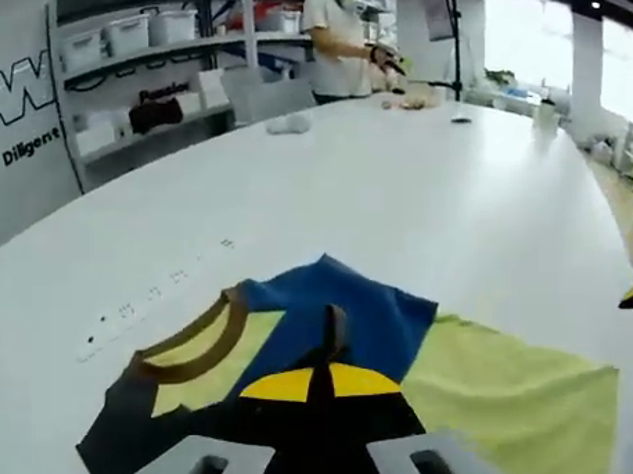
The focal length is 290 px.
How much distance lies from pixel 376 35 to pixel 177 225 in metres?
4.286

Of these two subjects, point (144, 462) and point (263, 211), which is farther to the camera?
point (263, 211)

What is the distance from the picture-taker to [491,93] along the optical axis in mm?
2407

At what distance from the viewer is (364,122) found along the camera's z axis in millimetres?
965

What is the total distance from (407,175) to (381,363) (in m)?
0.425

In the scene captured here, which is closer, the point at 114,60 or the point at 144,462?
the point at 144,462

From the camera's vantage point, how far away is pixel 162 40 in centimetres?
144.8

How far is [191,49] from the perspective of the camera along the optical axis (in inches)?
82.75

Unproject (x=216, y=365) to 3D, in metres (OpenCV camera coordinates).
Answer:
(-0.088, 0.114, 0.234)

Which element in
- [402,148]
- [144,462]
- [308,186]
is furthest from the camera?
[402,148]

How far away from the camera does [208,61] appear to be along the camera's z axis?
234.4 cm

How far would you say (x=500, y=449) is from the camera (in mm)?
146

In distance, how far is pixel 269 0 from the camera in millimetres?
2412

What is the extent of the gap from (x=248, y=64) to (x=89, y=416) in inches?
95.53

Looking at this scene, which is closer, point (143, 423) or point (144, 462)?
point (144, 462)

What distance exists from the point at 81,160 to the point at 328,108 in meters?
1.456

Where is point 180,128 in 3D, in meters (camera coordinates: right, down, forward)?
(-1.159, -0.933, 2.209)

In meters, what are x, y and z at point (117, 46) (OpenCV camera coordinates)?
(-1.229, -1.184, 1.217)

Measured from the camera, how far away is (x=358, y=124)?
943 millimetres

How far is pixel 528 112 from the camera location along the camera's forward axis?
2.185m

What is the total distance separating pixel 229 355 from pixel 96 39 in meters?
2.022

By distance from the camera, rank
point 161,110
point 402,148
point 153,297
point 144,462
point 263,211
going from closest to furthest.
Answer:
point 144,462 < point 153,297 < point 263,211 < point 402,148 < point 161,110

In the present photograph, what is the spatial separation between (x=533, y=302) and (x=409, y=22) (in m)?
5.664
